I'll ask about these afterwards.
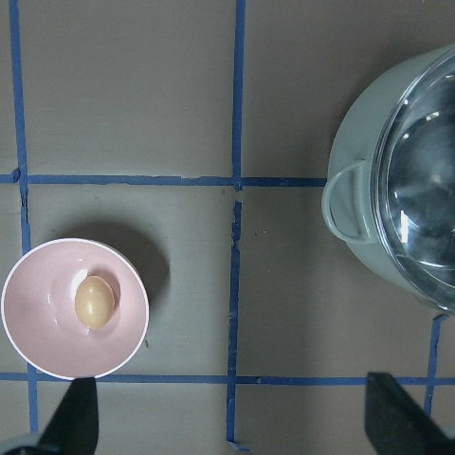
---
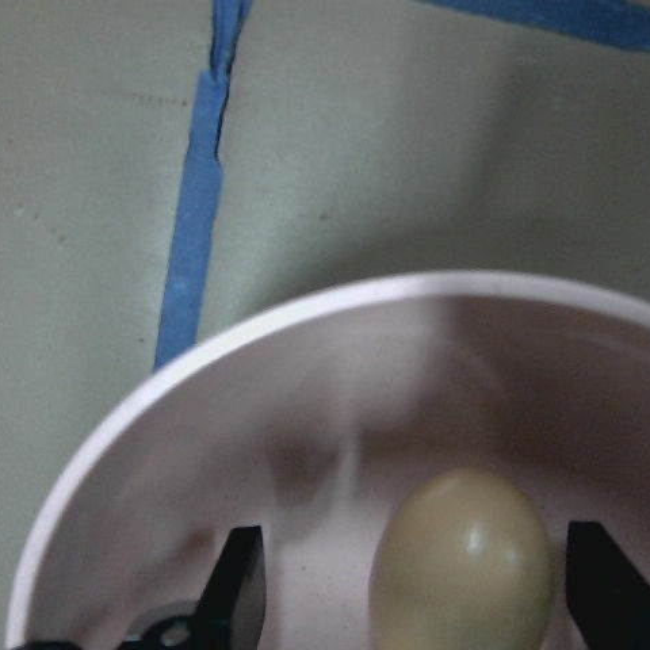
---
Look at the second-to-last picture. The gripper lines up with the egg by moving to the left.
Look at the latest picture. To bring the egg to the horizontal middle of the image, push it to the left.
